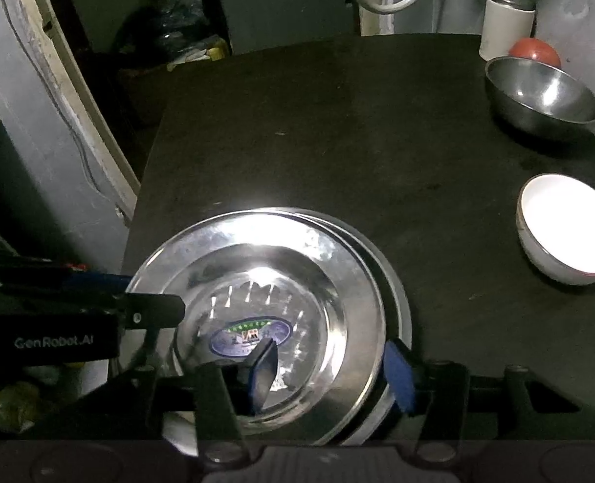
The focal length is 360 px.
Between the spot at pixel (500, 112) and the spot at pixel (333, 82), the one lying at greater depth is the spot at pixel (333, 82).
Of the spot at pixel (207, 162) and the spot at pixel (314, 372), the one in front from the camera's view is the spot at pixel (314, 372).
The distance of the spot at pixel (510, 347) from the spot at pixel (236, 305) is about 167mm.
